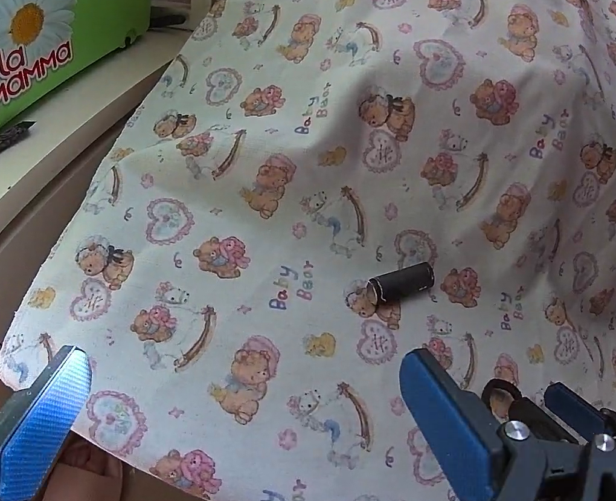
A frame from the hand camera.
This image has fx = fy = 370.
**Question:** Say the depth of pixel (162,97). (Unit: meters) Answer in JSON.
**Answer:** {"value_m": 0.279}

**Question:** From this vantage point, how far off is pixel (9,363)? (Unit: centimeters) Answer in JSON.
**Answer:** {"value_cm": 14.7}

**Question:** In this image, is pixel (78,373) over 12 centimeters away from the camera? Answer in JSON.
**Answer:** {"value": false}

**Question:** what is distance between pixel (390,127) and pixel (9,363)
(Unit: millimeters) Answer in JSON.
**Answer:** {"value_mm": 267}

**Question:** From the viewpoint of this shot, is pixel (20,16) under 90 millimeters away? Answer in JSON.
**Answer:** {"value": false}

